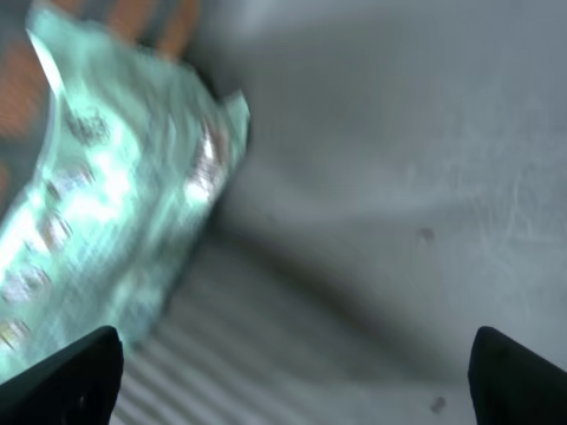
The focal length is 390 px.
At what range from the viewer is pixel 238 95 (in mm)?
162

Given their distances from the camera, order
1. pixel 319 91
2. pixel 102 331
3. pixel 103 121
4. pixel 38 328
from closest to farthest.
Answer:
pixel 102 331 < pixel 103 121 < pixel 38 328 < pixel 319 91

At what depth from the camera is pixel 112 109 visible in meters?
0.112

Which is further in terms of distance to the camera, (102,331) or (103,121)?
(103,121)

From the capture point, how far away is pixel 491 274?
145 millimetres

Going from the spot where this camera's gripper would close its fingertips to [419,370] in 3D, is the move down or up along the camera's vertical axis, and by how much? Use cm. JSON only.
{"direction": "down", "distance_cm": 3.1}

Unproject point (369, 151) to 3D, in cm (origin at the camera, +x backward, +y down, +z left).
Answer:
(-15.2, -2.4, -3.4)

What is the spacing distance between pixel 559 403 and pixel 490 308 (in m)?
0.093

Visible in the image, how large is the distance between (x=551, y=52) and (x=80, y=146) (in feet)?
0.516

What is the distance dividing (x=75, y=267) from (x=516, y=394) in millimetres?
128

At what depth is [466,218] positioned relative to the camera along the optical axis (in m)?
0.146

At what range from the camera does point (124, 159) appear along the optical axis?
4.67 inches

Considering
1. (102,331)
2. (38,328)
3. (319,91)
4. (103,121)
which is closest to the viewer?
(102,331)

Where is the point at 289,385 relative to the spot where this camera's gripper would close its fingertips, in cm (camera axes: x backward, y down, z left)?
(-7.7, 4.4, -0.2)

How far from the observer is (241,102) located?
0.530 ft

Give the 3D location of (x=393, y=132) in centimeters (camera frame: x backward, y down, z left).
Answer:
(-14.9, -3.1, -4.3)

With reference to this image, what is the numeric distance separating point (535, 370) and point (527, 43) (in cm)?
11.7

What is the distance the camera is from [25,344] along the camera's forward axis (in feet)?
0.425

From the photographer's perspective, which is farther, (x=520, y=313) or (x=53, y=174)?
(x=520, y=313)

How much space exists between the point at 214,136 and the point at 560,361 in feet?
0.508

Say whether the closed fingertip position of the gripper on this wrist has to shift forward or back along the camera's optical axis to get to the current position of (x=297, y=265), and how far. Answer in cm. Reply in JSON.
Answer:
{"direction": "forward", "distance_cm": 7.1}

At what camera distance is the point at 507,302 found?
14.4cm

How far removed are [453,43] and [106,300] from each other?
161 millimetres

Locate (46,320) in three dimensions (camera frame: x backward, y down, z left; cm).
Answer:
(-13.1, 3.7, 8.1)

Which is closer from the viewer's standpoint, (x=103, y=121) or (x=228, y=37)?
(x=103, y=121)

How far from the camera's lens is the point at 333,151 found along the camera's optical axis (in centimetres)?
15.6

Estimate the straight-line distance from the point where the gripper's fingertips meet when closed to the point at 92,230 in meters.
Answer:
0.075
